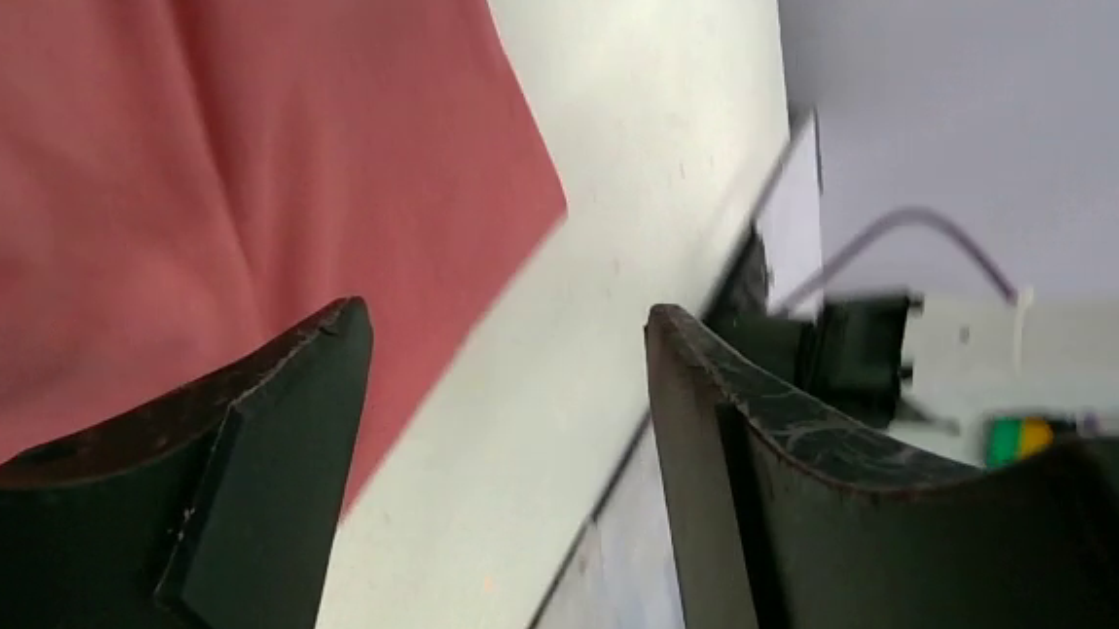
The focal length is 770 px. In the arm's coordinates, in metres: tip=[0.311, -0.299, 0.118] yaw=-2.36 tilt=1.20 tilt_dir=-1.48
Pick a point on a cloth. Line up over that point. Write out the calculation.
Cloth: pixel (224, 104)
Where the gripper would land: (210, 282)
Offset right in the image ≈ 0.005 m
Offset up in the image ≈ 0.046 m
Image right, in the arm's axes = (cos(yaw), sin(yaw)) = (cos(-2.36), sin(-2.36)) = (-0.710, -0.704)
Image up, in the arm's axes = (-sin(yaw), cos(yaw)) = (0.704, -0.710)
Move = offset right × image right + offset up × image up = 0.005 × (-0.710, -0.704) + 0.046 × (0.704, -0.710) = (0.029, -0.036) m
Goal = tip + move = (0.311, -0.299) + (0.029, -0.036) = (0.340, -0.335) m
Distance to move = √(0.029² + (-0.036)²) = 0.046 m
Lined up already (within 0.02 m)? 0.046 ≥ 0.02, so no
